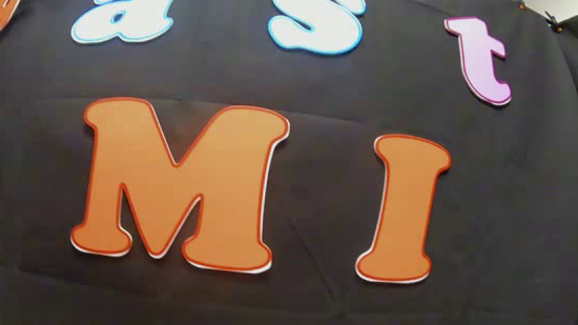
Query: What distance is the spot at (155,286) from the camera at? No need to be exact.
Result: About 20 inches from the camera.
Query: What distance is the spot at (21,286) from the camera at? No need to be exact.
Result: About 18 inches from the camera.
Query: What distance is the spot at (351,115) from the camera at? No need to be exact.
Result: About 24 inches from the camera.
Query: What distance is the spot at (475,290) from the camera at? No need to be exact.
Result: About 24 inches from the camera.
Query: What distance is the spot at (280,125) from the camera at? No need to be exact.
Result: About 23 inches from the camera.
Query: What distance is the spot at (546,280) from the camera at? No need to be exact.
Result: About 25 inches from the camera.
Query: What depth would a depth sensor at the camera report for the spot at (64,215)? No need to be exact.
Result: The depth is 20 inches.
